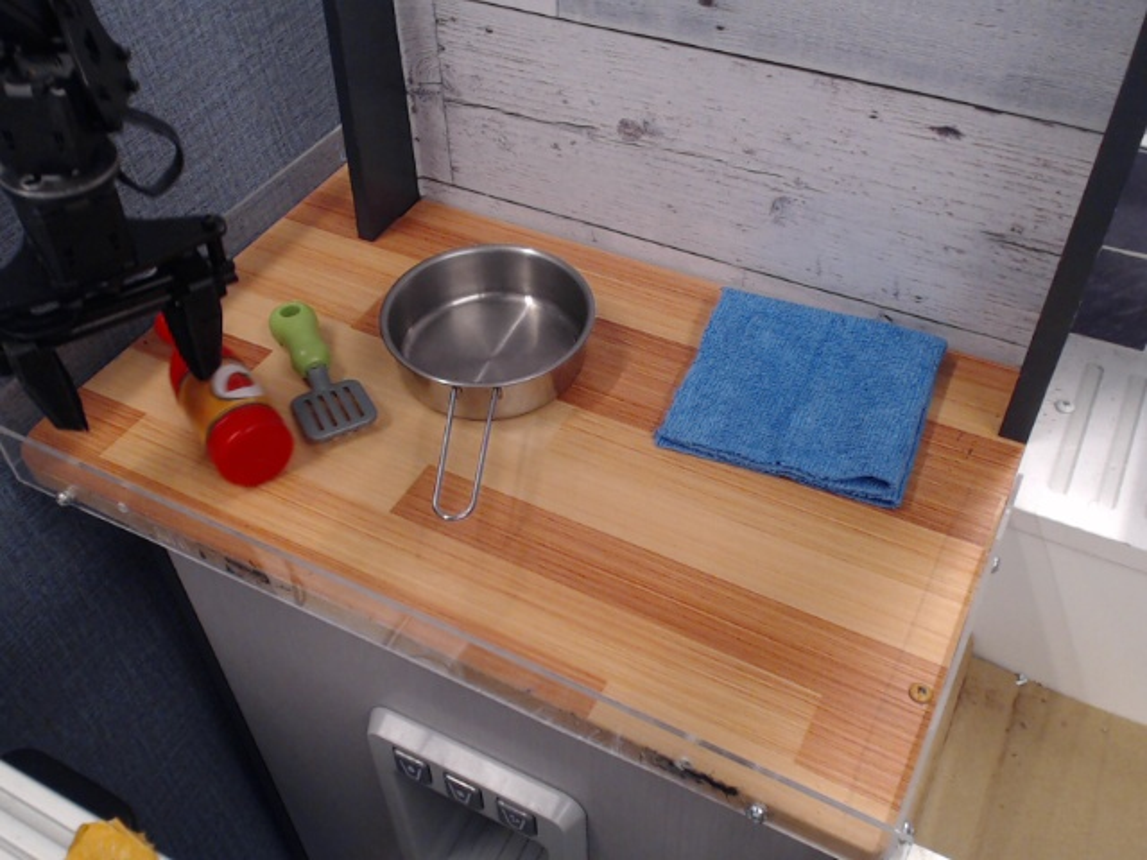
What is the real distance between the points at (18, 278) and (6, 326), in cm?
1.8
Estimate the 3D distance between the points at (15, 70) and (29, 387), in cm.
11.8
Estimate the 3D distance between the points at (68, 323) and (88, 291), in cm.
2.1
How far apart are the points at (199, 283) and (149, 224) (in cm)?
3.0
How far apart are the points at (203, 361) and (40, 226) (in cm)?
9.2
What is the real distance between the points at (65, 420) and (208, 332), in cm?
6.4
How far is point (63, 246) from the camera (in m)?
0.382
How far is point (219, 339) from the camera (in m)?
0.448
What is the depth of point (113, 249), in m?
0.395
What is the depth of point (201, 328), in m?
0.438
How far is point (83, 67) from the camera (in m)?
0.339
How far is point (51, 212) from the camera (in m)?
0.371
